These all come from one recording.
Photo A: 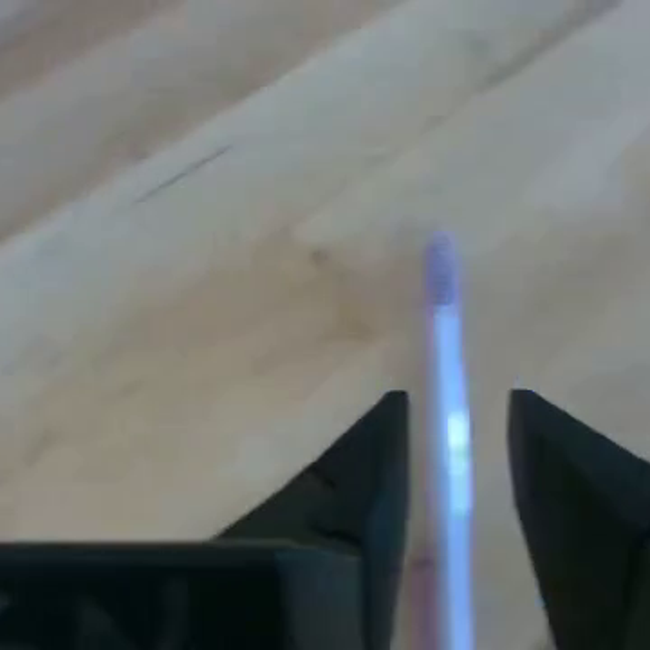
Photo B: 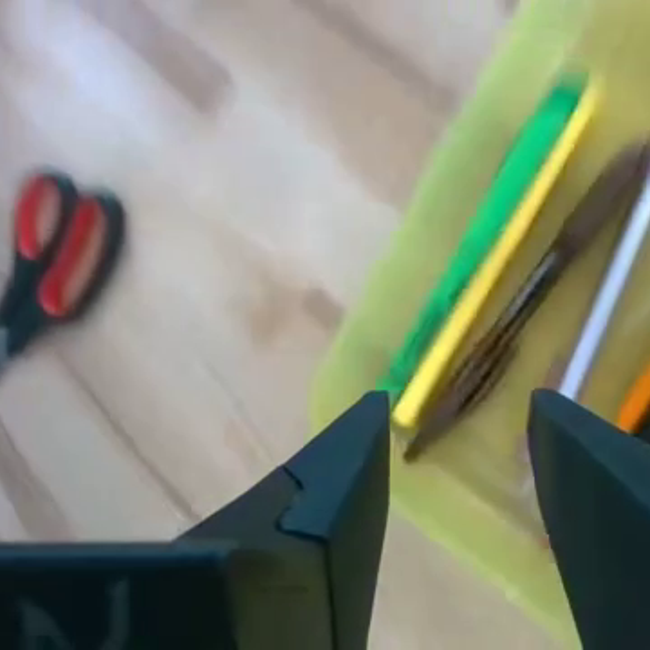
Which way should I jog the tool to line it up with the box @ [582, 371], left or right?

Right.

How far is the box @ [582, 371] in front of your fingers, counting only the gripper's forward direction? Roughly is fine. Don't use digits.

Nine centimetres.

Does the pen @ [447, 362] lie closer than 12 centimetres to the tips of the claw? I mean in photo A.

Yes.

